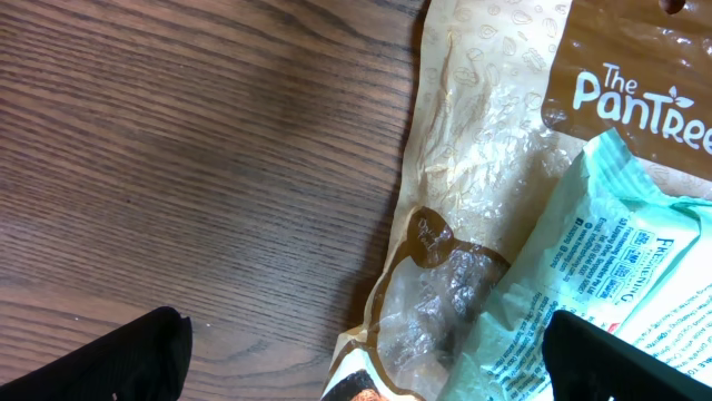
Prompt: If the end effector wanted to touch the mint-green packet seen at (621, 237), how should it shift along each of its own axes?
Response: Right: 6.8 cm / up: 2.4 cm / forward: 0.7 cm

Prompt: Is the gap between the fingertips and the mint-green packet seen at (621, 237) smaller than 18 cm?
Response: Yes

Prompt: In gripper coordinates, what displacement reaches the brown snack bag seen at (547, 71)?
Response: Right: 6.2 cm / up: 5.9 cm / forward: 5.1 cm

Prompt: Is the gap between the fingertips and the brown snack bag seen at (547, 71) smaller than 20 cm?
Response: Yes

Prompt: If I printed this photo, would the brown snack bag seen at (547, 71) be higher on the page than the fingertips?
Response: Yes

